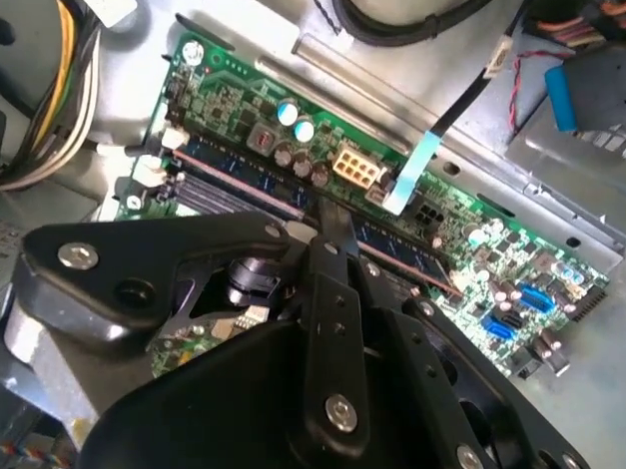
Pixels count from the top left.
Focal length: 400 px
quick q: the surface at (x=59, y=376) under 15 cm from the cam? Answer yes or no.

yes

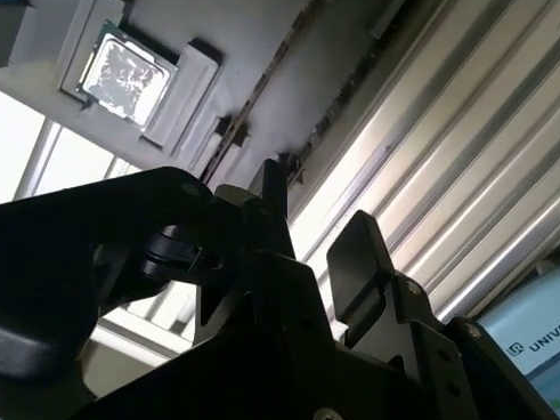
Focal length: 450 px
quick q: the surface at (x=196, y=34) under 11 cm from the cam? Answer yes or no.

no

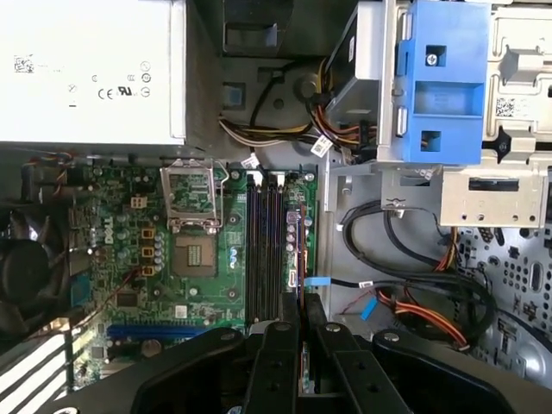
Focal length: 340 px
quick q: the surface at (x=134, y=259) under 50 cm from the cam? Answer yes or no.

yes

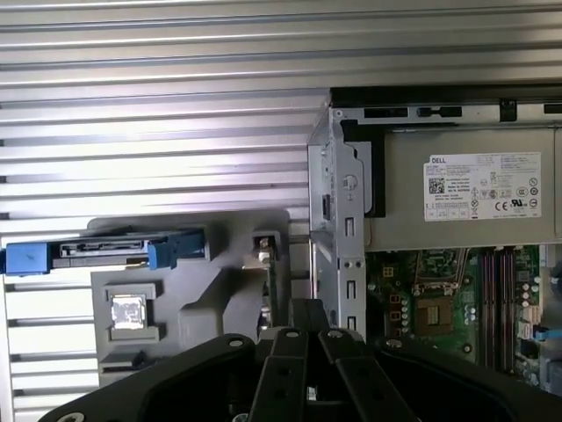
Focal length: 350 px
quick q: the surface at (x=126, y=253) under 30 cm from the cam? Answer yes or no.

yes

